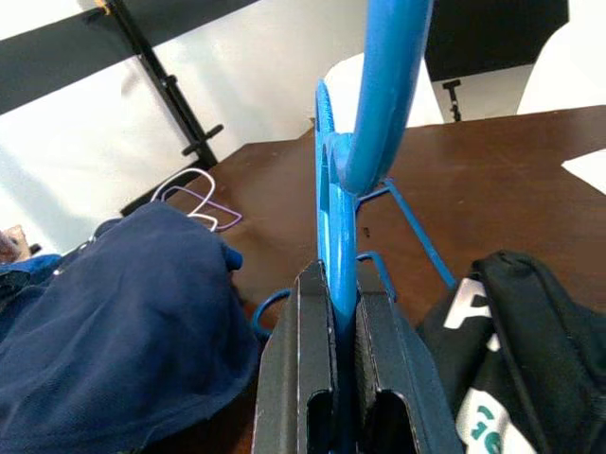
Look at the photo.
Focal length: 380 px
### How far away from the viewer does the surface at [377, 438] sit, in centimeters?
about 7.0 cm

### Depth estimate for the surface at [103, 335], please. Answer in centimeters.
about 21.7 cm

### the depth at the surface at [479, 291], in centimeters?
about 24.4 cm

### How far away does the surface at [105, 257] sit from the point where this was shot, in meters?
about 0.269 m

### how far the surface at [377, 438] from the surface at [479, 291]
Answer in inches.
about 7.9 in

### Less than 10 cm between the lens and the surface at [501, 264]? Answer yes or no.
no

